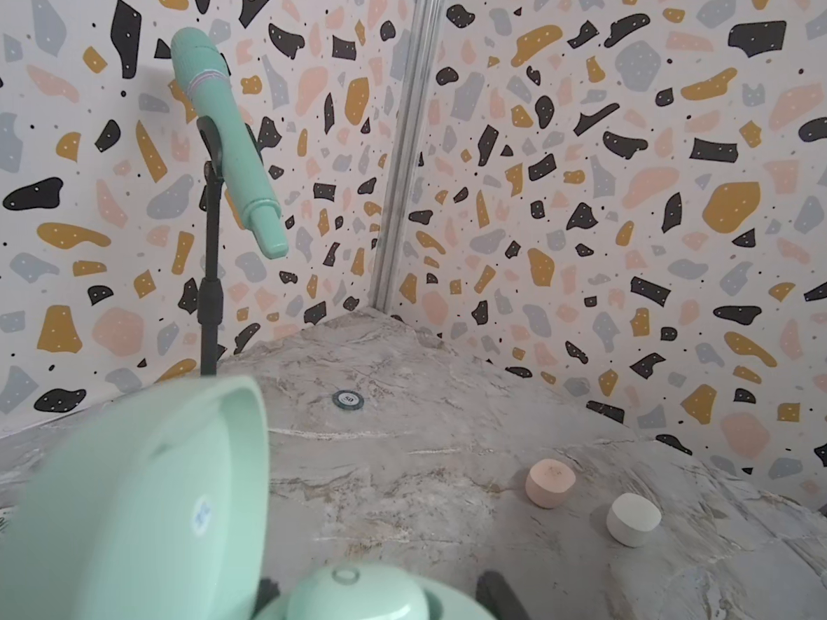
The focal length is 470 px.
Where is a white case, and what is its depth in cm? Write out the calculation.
Location: (633, 518)
Edges: (614, 539), (647, 499)
Apparent size = sqrt((647 - 614)^2 + (539 - 499)^2) = 52 px
Actual size ≈ 5.4 cm
Depth = focal length * actual size / apparent size = 470 * 5.4 / 52 = 48.8 cm
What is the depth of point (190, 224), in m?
0.559
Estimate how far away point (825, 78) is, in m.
0.541
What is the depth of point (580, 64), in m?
0.671
